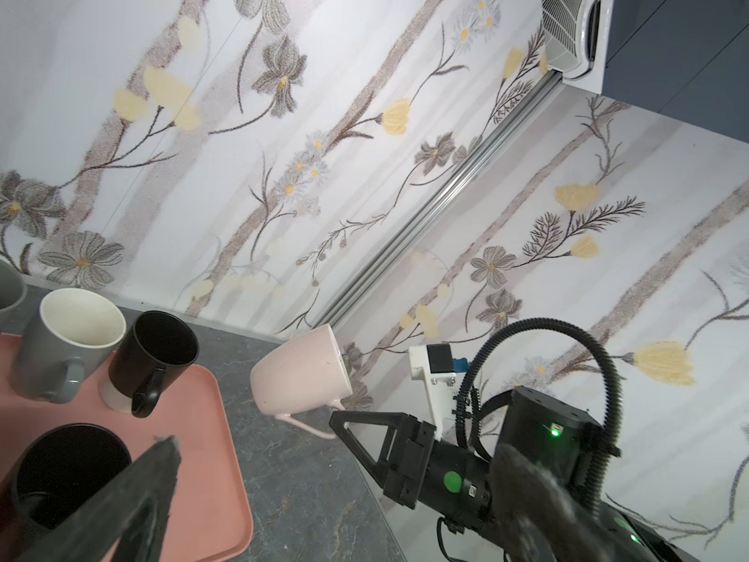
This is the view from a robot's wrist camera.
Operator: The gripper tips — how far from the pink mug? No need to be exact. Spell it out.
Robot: twenty-five centimetres
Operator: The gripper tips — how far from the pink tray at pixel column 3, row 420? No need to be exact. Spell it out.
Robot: forty centimetres
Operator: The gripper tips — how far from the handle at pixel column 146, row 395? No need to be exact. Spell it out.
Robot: thirty-four centimetres
